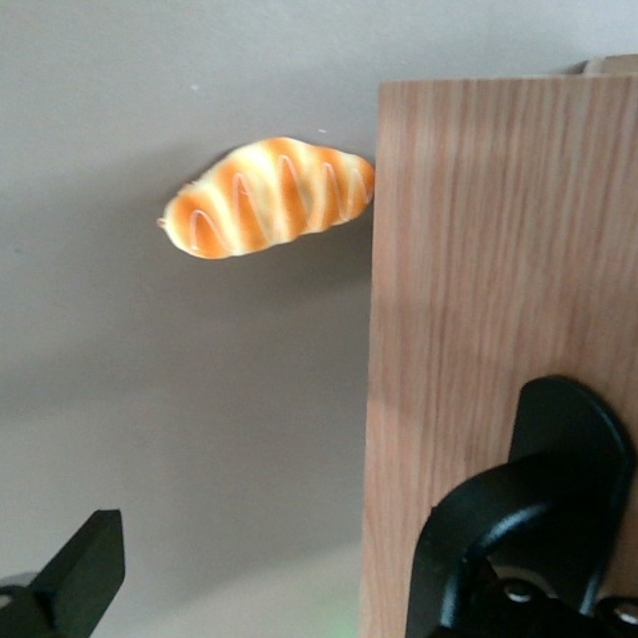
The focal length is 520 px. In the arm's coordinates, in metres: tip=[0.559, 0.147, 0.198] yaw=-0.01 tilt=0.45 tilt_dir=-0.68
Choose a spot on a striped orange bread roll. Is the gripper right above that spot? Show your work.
Striped orange bread roll: pixel (266, 198)
Where the gripper would land: (176, 282)
Gap right in the image ~ 0.052 m
Gap up in the image ~ 0.058 m
Image right, in the arm's axes = (cos(yaw), sin(yaw)) = (cos(-0.01), sin(-0.01)) = (1.000, -0.010)
Image up, in the arm's axes = (-sin(yaw), cos(yaw)) = (0.010, 1.000)
Move = gap right * image right + gap up * image up = 0.052 * (1.000, -0.010) + 0.058 * (0.010, 1.000) = (0.053, 0.057) m
Target = tip + move = (0.559, 0.147) + (0.053, 0.057) = (0.612, 0.204) m
Length of the move = sqrt(0.053**2 + 0.057**2) = 0.078 m
Lined up (within 0.02 m)? 0.078 >= 0.02, so no
